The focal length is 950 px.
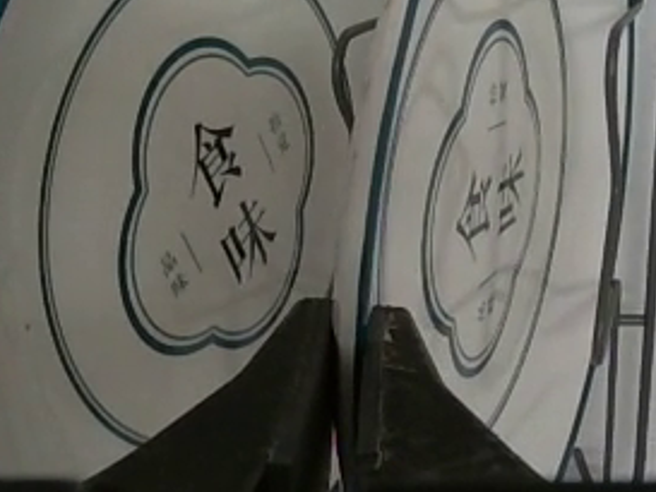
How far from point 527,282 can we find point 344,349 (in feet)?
0.375

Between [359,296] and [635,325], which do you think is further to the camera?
[635,325]

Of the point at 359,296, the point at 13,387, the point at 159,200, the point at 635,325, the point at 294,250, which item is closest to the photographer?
the point at 359,296

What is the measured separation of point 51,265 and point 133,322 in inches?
1.12

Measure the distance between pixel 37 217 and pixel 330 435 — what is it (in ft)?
0.313

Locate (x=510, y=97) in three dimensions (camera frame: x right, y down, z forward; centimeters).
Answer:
(4.0, -3.3, 20.5)

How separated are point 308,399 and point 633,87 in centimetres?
21.6

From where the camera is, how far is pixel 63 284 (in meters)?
0.180

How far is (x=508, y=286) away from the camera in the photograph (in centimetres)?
22.2

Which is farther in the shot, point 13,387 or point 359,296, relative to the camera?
point 13,387

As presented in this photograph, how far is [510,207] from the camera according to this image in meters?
0.215

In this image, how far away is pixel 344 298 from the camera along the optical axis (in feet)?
0.439

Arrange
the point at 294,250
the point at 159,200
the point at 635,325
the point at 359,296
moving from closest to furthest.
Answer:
the point at 359,296 → the point at 159,200 → the point at 294,250 → the point at 635,325

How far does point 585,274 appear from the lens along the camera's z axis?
25.4 centimetres

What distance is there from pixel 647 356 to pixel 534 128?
13.0 cm

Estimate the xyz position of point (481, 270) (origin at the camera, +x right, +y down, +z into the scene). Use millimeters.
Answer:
(34, 5, 209)

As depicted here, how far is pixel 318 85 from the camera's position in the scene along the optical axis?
0.248 m

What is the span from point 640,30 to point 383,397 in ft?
0.707

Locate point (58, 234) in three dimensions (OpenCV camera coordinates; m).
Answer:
(-0.049, -0.002, 0.177)

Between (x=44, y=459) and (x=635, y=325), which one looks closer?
(x=44, y=459)

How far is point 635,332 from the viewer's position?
31.1 centimetres

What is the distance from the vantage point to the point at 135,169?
7.63 inches

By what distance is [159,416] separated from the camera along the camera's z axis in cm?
21.2
